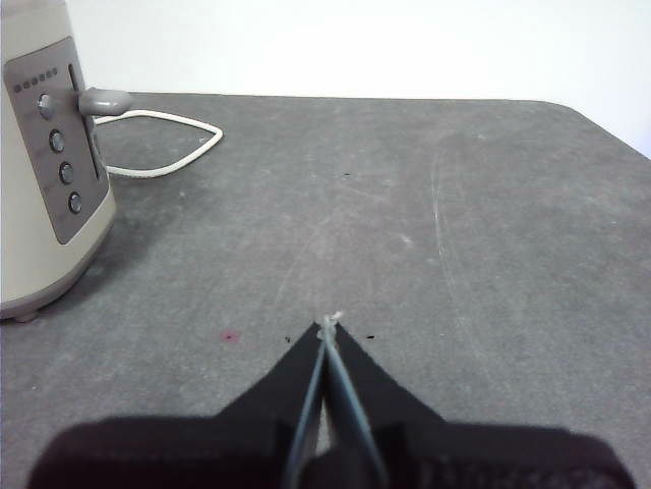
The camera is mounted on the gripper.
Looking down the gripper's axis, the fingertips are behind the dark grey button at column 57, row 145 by 6.4 in.
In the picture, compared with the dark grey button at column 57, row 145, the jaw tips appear lower.
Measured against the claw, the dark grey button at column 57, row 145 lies left.
